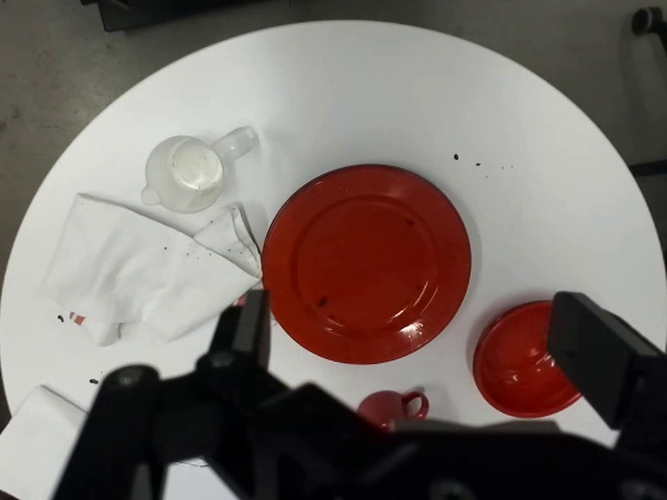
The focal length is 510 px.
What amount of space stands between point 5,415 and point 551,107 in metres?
1.676

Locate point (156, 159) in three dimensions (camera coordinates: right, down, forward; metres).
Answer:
(-0.187, -0.096, 0.531)

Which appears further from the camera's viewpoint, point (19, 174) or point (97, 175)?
point (19, 174)

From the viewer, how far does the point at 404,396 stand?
698 millimetres

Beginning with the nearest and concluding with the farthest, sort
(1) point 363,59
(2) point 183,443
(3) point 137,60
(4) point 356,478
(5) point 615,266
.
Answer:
(4) point 356,478 < (2) point 183,443 < (1) point 363,59 < (5) point 615,266 < (3) point 137,60

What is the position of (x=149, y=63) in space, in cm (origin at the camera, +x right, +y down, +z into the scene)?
(-46.3, -47.0, 126.8)

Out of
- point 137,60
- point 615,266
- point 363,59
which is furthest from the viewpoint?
point 137,60

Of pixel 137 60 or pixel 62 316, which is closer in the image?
pixel 62 316

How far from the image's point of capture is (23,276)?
63.7cm

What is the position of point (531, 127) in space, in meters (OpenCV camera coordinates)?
(0.236, -0.147, 0.621)

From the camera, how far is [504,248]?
0.663m

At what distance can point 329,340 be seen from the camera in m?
0.652

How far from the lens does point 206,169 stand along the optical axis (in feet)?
1.782

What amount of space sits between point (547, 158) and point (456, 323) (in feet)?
0.774

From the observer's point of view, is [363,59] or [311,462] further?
[363,59]

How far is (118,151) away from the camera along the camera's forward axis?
0.605 metres

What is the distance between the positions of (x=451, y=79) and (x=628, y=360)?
0.534 meters

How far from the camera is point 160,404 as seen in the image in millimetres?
102

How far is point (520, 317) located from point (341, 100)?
35.3cm

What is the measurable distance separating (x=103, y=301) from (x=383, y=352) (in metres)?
0.368

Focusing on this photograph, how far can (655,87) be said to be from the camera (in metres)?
1.382

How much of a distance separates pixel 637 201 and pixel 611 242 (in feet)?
0.193

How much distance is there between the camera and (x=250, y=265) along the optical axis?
0.646m
